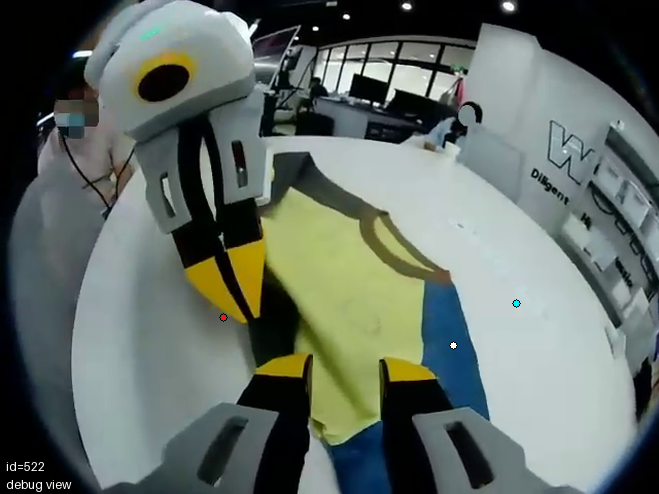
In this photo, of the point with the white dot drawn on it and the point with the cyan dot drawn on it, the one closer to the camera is the point with the white dot drawn on it.
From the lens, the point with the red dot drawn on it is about 156 mm away.
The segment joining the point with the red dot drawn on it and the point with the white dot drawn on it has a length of 204 mm.
